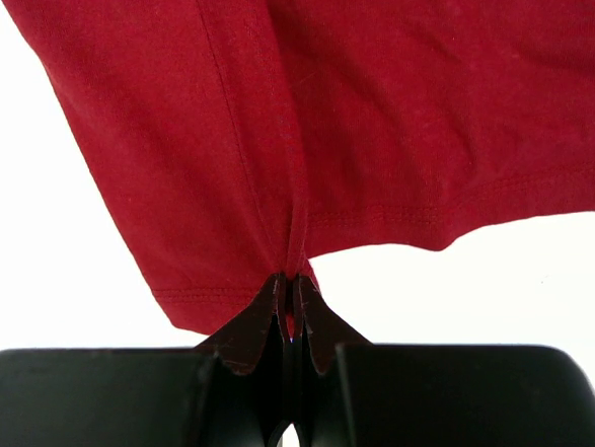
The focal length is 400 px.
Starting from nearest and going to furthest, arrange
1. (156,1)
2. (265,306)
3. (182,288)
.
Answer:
(265,306) < (156,1) < (182,288)

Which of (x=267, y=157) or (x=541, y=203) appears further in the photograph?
(x=541, y=203)

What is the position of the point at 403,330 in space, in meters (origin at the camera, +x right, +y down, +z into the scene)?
(0.062, 0.063, 0.233)

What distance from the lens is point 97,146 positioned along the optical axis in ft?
0.543

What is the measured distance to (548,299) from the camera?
224 mm

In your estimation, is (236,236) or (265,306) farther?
(236,236)

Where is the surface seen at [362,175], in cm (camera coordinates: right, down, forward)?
(2.9, -2.1, 18.2)

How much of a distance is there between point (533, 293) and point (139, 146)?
0.216m

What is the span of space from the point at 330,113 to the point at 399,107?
0.029 metres

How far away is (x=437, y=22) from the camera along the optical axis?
156 mm

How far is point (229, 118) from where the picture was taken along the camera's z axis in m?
0.158

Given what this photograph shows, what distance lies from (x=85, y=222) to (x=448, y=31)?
18.7 centimetres

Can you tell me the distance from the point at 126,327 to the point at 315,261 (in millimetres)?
119

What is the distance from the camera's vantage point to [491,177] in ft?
0.600

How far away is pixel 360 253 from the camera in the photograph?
0.209 meters

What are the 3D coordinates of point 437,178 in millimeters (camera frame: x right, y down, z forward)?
(62, -20, 178)

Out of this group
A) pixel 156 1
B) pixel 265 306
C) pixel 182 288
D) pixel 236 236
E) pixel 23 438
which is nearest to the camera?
pixel 23 438

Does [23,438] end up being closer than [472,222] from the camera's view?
Yes

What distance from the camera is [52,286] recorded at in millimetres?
216

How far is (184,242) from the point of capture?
177 millimetres

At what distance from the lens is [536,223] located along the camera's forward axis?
0.663 feet

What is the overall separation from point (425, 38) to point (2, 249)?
22.9 centimetres

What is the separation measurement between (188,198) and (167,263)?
37 mm
